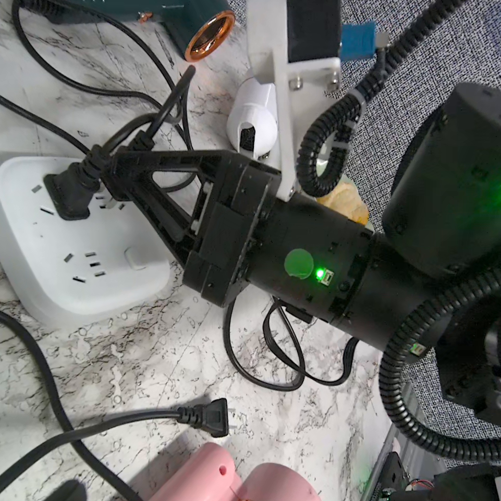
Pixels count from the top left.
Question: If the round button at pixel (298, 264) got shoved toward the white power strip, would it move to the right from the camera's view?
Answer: No

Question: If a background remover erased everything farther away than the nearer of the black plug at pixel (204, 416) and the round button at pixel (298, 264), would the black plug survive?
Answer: No

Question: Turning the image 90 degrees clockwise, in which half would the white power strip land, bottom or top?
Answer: Top

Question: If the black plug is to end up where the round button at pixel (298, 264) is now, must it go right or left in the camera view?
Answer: Right

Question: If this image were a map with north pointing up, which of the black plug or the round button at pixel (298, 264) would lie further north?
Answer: The round button

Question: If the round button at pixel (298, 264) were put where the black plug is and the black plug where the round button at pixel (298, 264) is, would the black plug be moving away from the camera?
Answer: No

